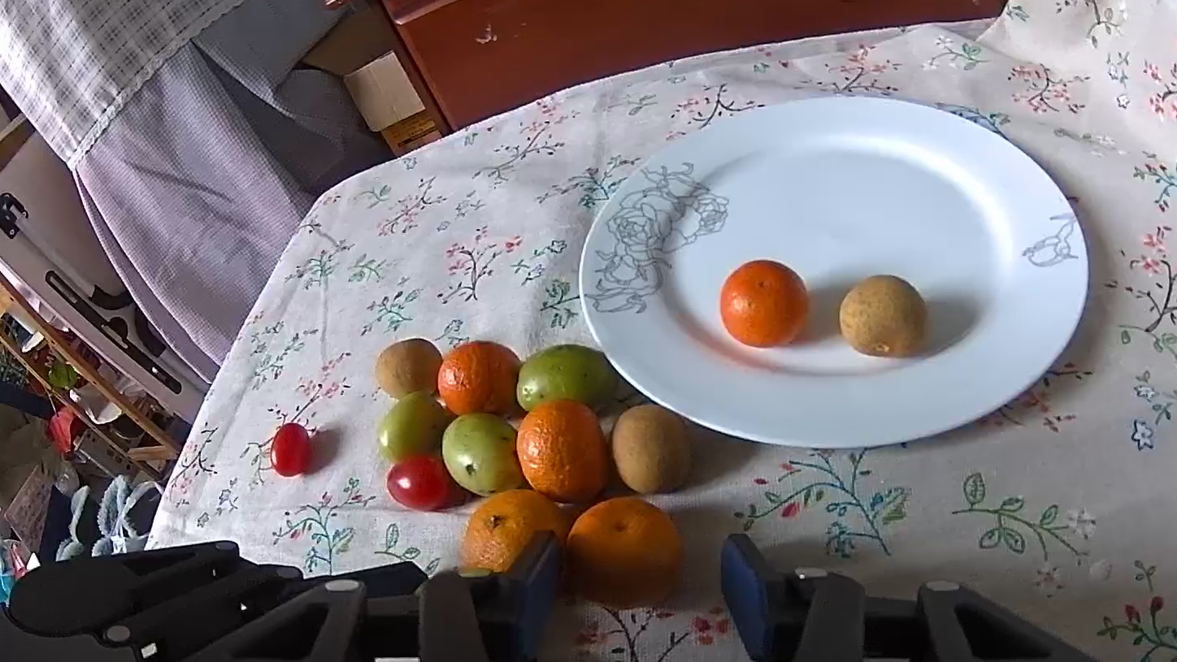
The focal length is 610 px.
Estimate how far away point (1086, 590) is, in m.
0.128
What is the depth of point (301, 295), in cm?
35.0
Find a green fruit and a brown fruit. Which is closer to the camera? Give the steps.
Green fruit: at (563, 373), depth: about 20.5 cm
Brown fruit: at (649, 439), depth: about 18.0 cm
Comparison: 18.0 < 20.5
Closer to the camera: brown fruit
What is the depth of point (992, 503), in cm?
15.4
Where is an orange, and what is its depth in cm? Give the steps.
Location: (622, 548)
Endpoints: (623, 497), (623, 607)
Apparent size = 607 - 497 = 110 px
Physical size: about 3.0 cm
Depth = focal length * physical size / apparent size = 610 * 3.0 / 110 = 16.6 cm
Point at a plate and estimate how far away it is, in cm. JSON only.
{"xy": [834, 189], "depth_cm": 24.4}
